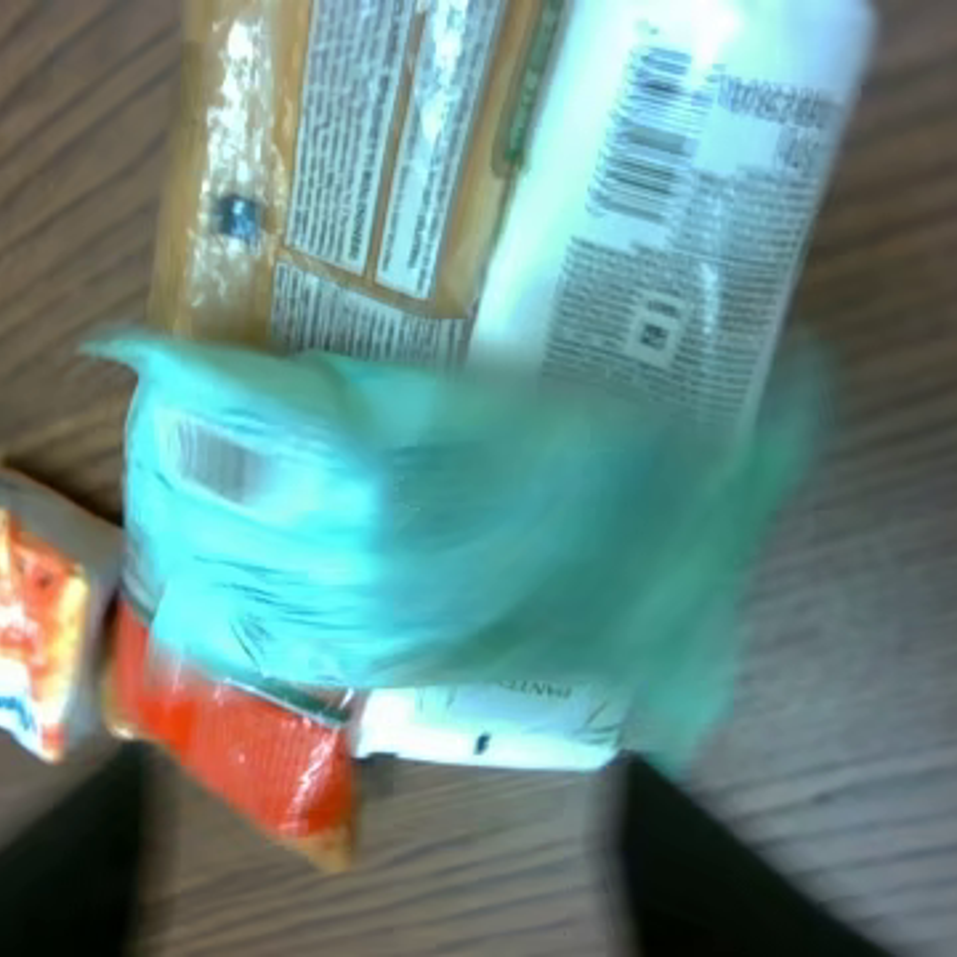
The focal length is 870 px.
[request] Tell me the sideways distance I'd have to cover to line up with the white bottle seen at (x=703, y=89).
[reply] 4.9 centimetres right.
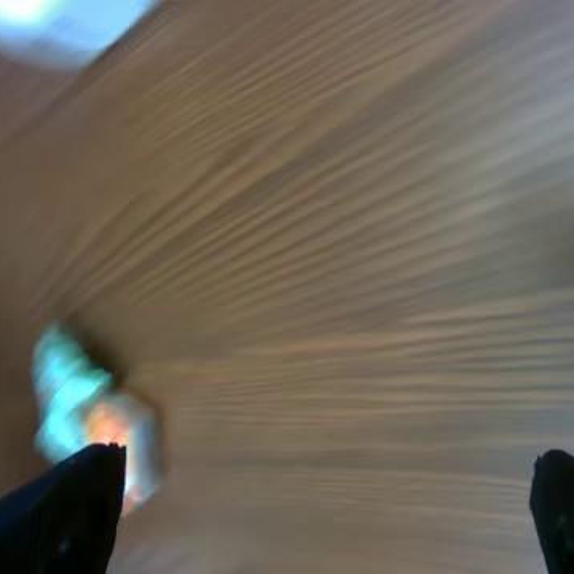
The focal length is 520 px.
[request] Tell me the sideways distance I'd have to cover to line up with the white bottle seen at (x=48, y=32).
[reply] 16.7 centimetres left.
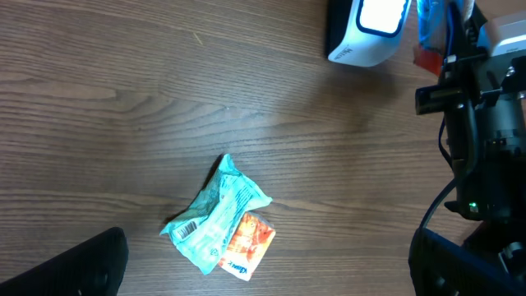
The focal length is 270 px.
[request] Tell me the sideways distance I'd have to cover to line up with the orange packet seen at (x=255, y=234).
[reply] 1.1 centimetres left.
